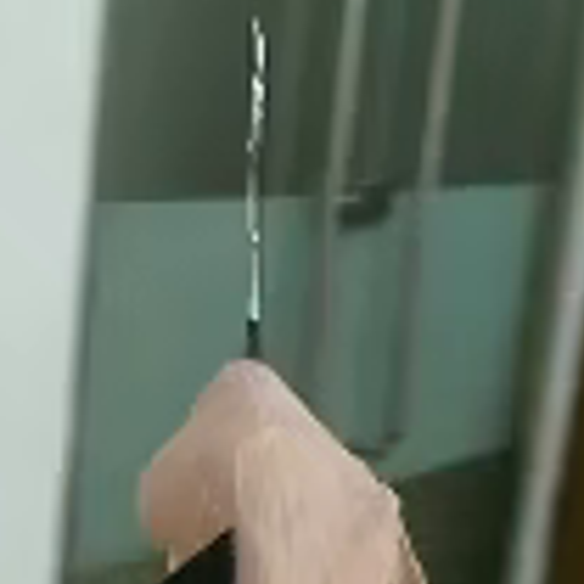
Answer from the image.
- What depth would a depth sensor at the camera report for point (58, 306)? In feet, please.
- 4.2 ft.
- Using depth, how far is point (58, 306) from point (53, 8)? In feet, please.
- 0.9 ft.
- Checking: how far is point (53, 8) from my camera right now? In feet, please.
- 4.0 ft.
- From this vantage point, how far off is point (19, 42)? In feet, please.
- 3.9 ft.
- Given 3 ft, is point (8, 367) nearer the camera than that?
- No.
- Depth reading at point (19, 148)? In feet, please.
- 4.0 ft.
